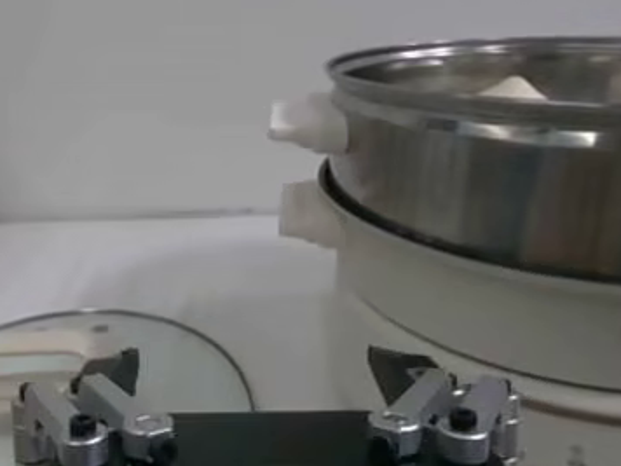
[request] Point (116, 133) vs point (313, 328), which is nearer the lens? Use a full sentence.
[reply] Weighing point (116, 133) against point (313, 328) for camera distance, the nearer is point (313, 328).
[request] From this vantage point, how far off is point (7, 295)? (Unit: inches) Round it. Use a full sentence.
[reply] From where the picture was taken, point (7, 295) is about 21 inches away.
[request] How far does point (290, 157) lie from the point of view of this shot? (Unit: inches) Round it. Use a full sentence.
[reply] Point (290, 157) sits 28 inches from the camera.
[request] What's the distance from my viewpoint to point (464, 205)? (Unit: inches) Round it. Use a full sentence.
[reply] The camera sees point (464, 205) at a depth of 11 inches.
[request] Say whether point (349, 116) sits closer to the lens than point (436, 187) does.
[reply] No
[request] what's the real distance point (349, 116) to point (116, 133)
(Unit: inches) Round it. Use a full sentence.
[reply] The distance separating point (349, 116) and point (116, 133) is roughly 18 inches.
